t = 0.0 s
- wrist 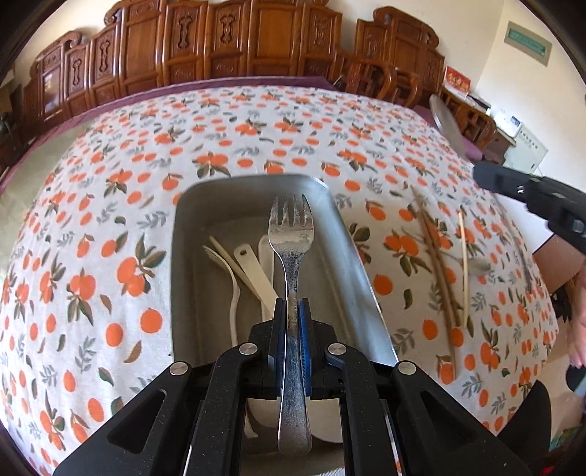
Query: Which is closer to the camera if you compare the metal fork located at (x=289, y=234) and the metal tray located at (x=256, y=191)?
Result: the metal fork
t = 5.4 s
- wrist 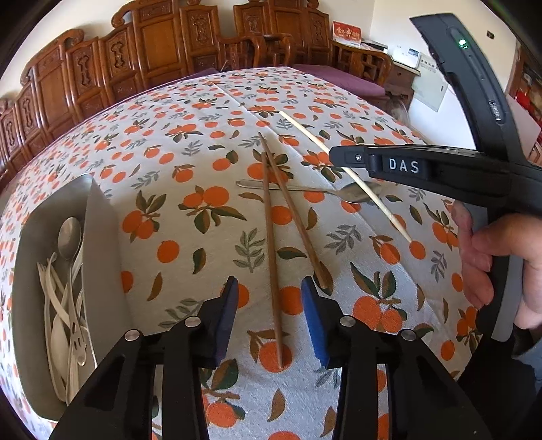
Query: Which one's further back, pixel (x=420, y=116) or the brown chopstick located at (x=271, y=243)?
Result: pixel (x=420, y=116)
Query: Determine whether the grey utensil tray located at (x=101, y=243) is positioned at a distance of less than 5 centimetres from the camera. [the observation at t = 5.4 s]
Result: no
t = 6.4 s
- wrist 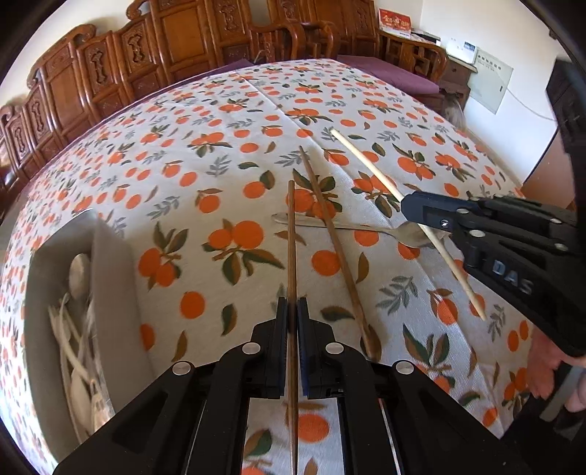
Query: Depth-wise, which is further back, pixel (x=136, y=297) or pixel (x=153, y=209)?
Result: pixel (x=153, y=209)
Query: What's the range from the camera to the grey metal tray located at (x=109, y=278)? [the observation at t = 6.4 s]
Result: 11.6 centimetres
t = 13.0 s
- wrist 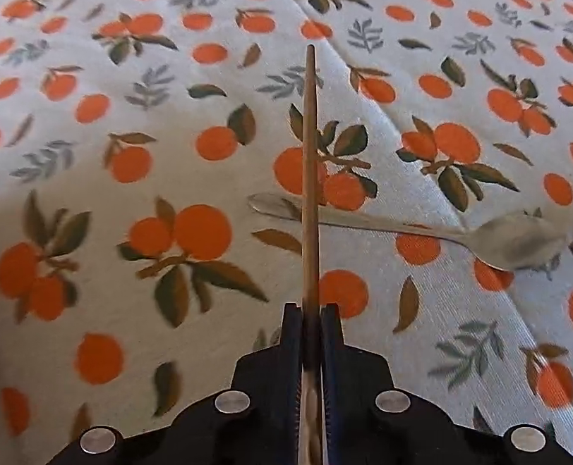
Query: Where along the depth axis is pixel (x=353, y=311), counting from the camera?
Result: 16.9 centimetres
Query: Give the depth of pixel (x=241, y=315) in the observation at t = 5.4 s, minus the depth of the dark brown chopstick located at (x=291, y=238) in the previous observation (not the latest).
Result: -3.3 centimetres
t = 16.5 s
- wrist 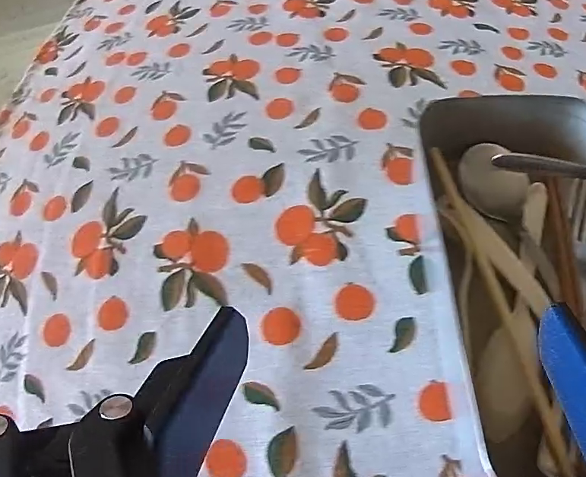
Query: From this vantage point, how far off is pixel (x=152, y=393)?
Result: 9.0 centimetres
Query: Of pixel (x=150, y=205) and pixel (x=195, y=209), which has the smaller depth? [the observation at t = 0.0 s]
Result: pixel (x=195, y=209)
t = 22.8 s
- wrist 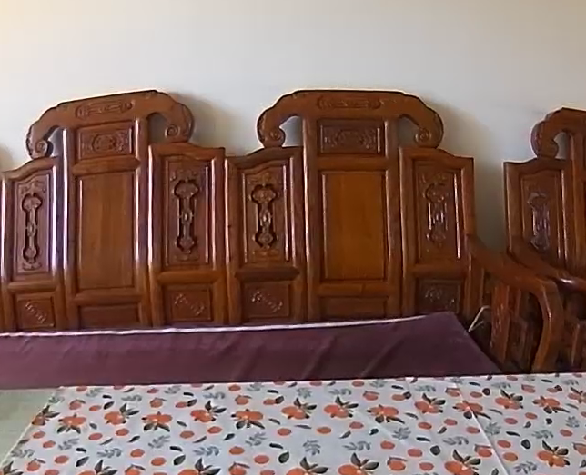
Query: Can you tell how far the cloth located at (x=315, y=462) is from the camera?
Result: 68.0 centimetres
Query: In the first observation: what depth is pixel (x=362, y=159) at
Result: 31.5 centimetres
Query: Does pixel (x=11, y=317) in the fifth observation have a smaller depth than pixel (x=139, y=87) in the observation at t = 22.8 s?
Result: yes
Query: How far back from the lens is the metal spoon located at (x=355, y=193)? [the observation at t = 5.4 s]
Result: 20.0 centimetres
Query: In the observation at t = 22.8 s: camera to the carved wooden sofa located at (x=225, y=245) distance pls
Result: 155.8 centimetres
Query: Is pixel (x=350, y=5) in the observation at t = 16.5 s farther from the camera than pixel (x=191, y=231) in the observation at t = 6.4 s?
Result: yes
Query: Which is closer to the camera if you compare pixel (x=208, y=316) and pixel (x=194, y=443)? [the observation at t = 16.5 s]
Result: pixel (x=194, y=443)
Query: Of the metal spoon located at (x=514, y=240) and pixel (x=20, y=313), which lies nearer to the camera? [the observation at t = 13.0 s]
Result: pixel (x=20, y=313)
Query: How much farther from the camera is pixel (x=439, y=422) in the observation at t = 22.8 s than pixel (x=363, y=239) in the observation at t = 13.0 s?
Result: 58.3 centimetres
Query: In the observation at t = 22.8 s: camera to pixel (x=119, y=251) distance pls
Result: 156.5 centimetres
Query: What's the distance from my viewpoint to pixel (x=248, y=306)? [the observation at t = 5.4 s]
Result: 13.5 centimetres
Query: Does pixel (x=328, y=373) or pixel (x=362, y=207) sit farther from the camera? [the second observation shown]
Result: pixel (x=362, y=207)
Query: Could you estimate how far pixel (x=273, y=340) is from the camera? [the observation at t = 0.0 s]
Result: 8.6 centimetres
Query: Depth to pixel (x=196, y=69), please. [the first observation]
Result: 78.5 centimetres
